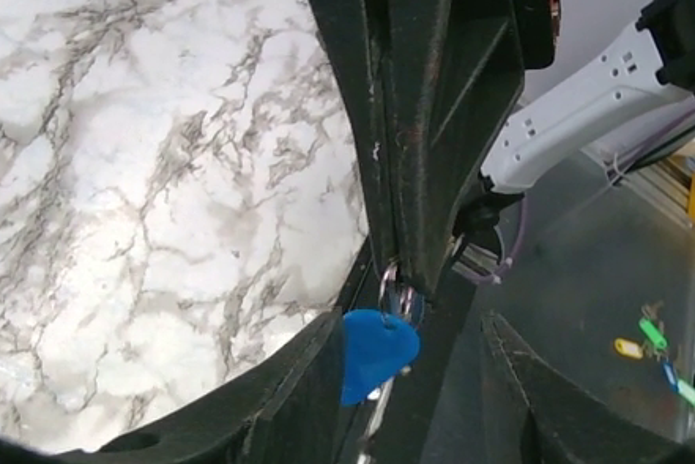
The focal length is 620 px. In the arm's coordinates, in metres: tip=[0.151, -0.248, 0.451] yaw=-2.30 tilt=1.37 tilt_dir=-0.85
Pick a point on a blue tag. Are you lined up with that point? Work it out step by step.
Blue tag: at (382, 344)
Going straight down, the gripper lands at: (406, 331)
Error right in the image ≈ -0.006 m
Error up in the image ≈ -0.004 m
Image right, in the arm's axes = (cos(yaw), sin(yaw)) = (cos(-2.30), sin(-2.30)) = (-0.666, -0.746)
Image up, in the arm's axes = (-sin(yaw), cos(yaw)) = (0.746, -0.666)
Move = error right × image right + error up × image up = -0.006 × (-0.666, -0.746) + (-0.004) × (0.746, -0.666) = (0.001, 0.007) m
Goal = tip + move = (0.151, -0.248) + (0.001, 0.007) = (0.152, -0.241) m
Distance to move = √(0.001² + 0.007²) = 0.007 m
Lined up (within 0.02 m)? 0.007 < 0.02, so yes
